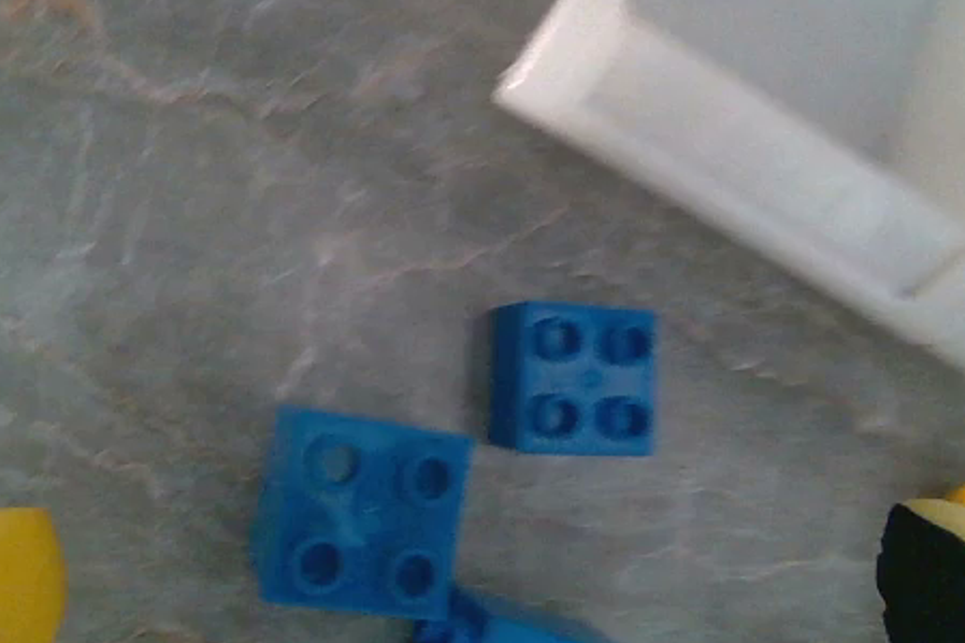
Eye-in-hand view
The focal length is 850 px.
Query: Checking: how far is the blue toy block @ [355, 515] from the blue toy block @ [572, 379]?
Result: The blue toy block @ [355, 515] and the blue toy block @ [572, 379] are 5.8 cm apart.
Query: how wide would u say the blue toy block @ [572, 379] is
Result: A grasp on the blue toy block @ [572, 379] requires a jaw opening of about 3.6 cm.
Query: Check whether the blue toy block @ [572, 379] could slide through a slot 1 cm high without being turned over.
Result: nope
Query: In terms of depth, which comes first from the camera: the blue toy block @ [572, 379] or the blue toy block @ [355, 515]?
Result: Measured from the camera, the closer of the blue toy block @ [572, 379] and the blue toy block @ [355, 515] is the blue toy block @ [355, 515].
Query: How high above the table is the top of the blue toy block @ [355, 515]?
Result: The top of the blue toy block @ [355, 515] is 4.3 cm above the table.
